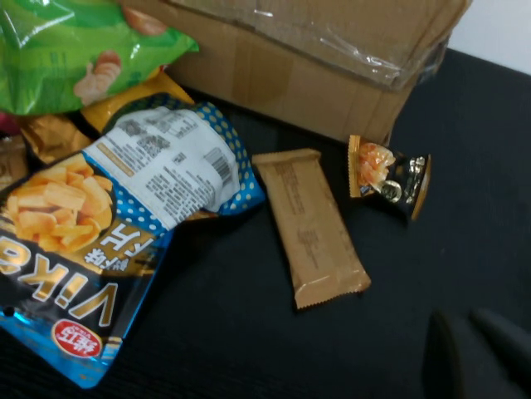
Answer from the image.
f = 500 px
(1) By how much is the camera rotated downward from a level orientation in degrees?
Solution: 56
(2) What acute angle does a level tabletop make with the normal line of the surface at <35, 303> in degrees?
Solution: 49
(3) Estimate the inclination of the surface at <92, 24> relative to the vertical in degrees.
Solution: 58
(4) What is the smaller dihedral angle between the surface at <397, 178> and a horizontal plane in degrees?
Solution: 45
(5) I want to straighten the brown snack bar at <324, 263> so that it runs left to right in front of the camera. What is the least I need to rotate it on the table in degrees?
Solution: 73
